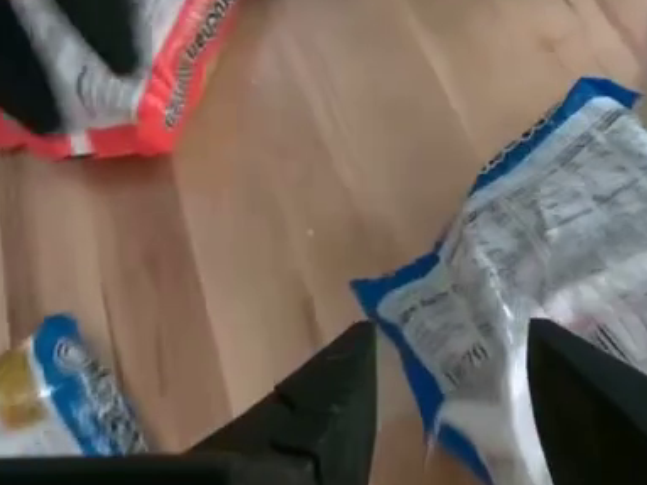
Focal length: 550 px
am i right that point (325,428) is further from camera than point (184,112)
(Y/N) N
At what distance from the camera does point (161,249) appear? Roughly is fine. 260 mm
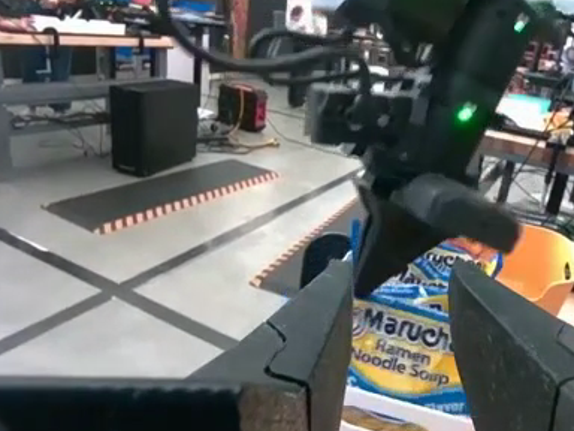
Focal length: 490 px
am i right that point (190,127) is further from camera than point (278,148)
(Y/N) N
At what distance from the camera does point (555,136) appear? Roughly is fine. 1449 mm
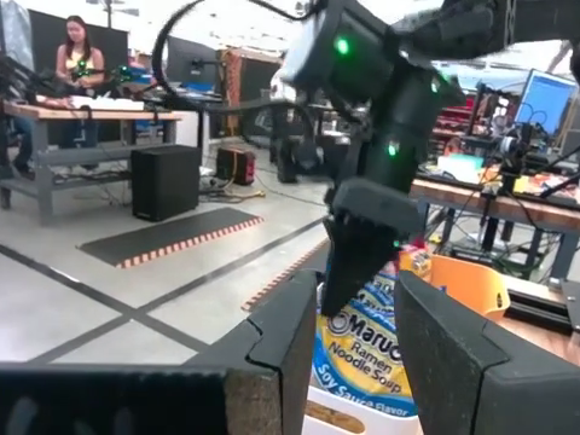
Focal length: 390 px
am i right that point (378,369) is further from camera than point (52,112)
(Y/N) N
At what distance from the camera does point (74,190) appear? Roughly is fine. 3838 mm
